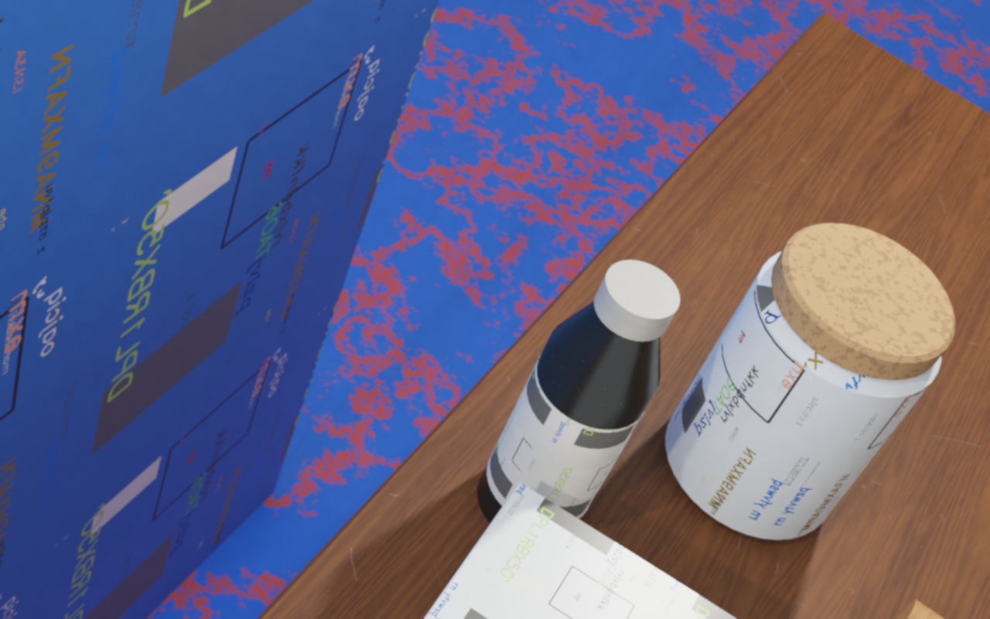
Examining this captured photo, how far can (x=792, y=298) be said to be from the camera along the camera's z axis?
2.063ft

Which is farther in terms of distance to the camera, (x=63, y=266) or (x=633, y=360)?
(x=63, y=266)

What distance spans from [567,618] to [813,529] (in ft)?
0.61

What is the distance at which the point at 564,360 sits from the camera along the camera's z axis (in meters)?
0.60

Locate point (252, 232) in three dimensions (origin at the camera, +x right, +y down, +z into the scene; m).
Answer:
(-0.181, -0.058, 1.158)

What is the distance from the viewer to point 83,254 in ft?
3.06

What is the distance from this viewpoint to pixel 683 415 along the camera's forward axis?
706 millimetres

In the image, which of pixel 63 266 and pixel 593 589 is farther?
pixel 63 266

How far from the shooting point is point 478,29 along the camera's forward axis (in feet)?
7.78

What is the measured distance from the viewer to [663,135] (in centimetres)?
232.9

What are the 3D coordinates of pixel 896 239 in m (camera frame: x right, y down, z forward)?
(0.232, -0.040, 0.894)

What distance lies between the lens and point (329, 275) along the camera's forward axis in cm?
138.8

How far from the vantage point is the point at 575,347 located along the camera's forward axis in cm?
59.7

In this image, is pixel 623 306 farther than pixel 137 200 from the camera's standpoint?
No

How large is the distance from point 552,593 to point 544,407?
0.252 ft

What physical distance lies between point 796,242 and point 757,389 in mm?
64

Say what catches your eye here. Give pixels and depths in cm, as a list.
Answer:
- jar (809, 380): 63.1 cm

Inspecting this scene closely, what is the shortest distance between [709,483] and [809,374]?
0.282 feet
